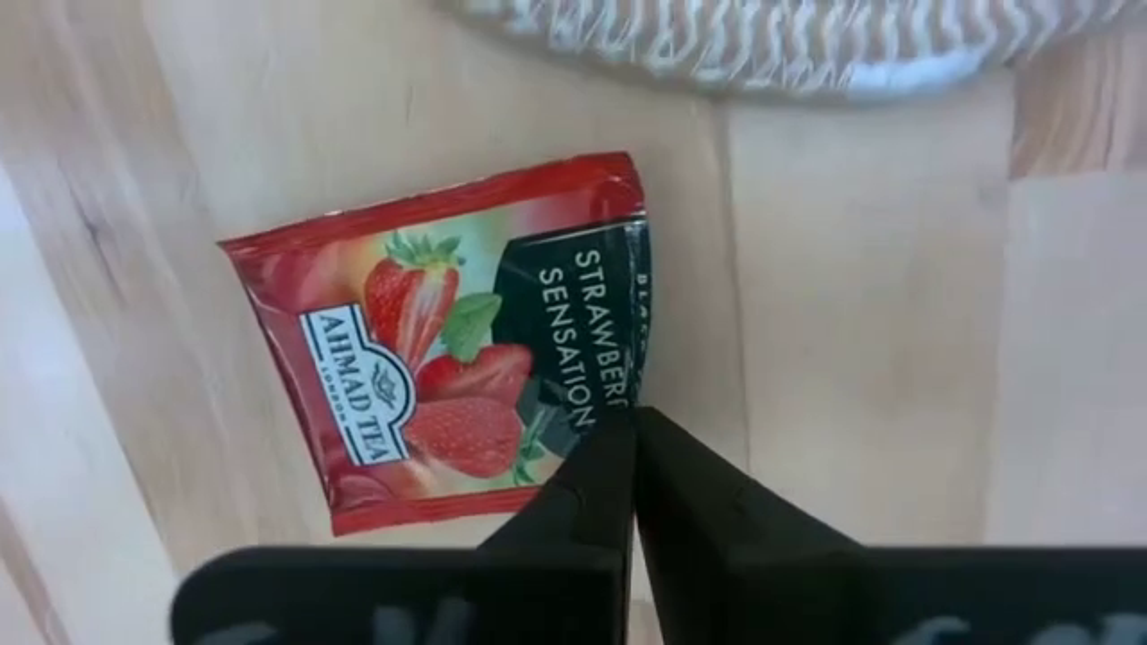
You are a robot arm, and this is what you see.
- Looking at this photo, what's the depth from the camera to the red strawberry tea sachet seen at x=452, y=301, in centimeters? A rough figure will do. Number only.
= 10
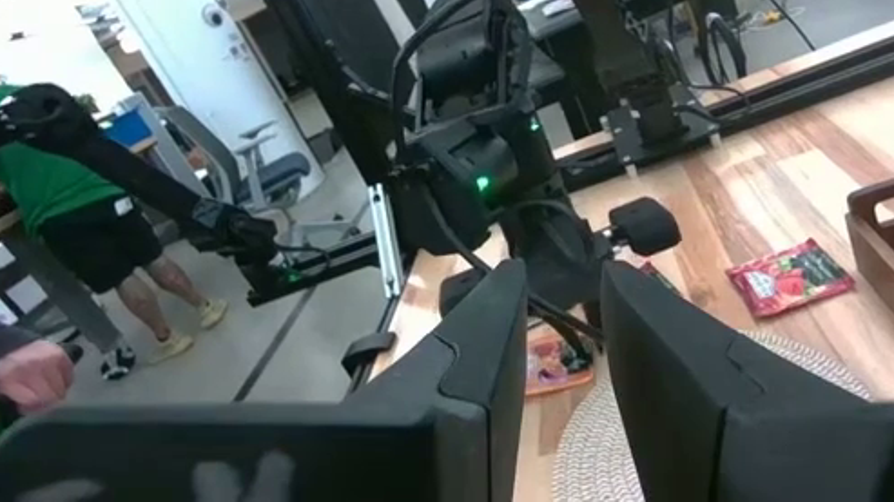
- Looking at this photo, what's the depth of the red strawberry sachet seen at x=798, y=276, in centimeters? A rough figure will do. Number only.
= 45
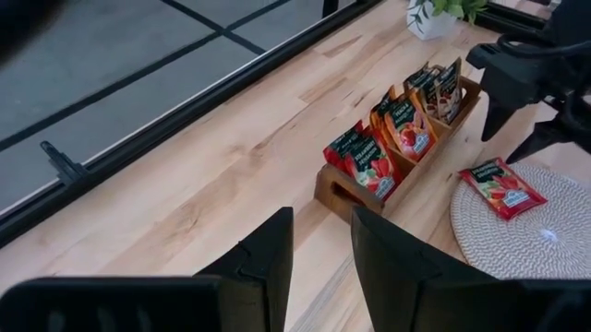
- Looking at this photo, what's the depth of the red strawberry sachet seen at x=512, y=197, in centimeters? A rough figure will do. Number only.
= 33
